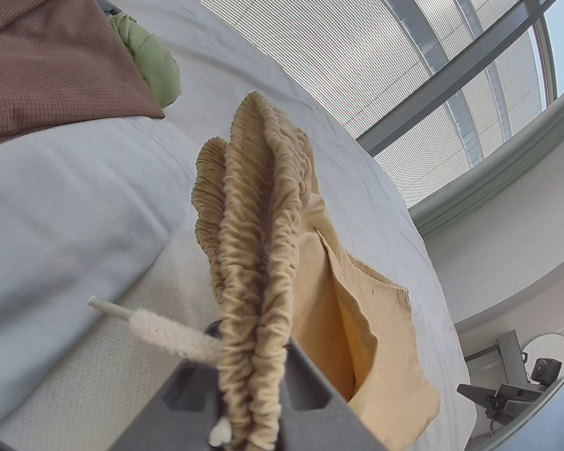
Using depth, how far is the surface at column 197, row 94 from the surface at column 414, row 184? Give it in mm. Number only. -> 1755
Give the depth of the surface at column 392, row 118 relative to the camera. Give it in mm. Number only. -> 1293
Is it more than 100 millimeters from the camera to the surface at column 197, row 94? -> yes
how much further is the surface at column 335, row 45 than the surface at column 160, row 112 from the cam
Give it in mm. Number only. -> 790
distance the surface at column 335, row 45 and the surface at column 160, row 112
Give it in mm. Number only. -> 1174
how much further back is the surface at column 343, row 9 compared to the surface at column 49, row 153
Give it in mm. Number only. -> 743
